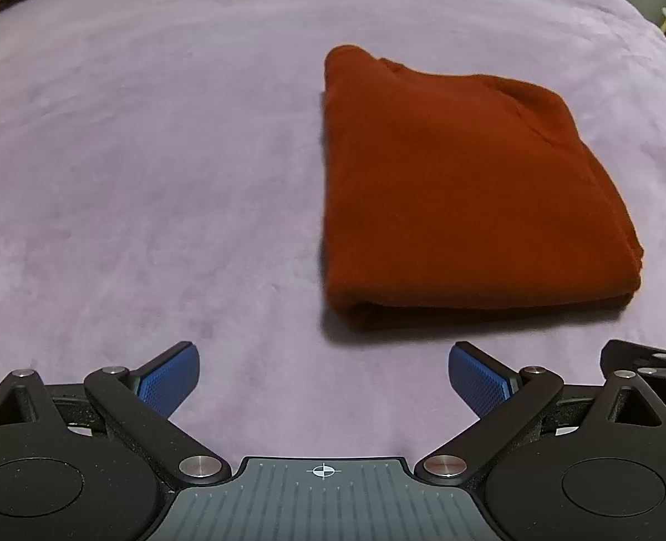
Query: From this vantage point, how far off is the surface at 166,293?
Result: The camera is 259mm from the surface at 166,293.
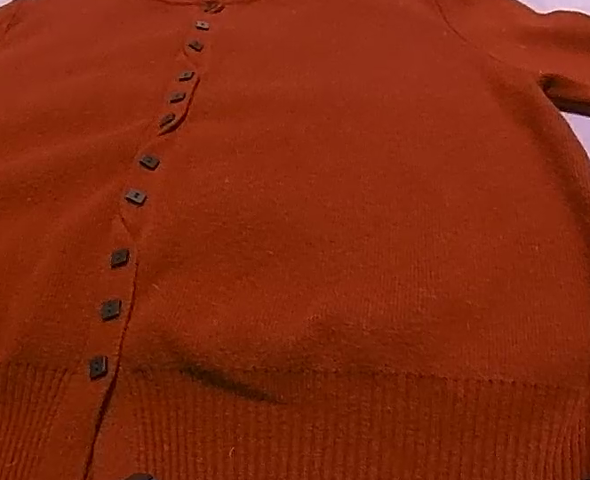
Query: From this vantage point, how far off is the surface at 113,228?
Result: The camera is 318mm from the surface at 113,228.
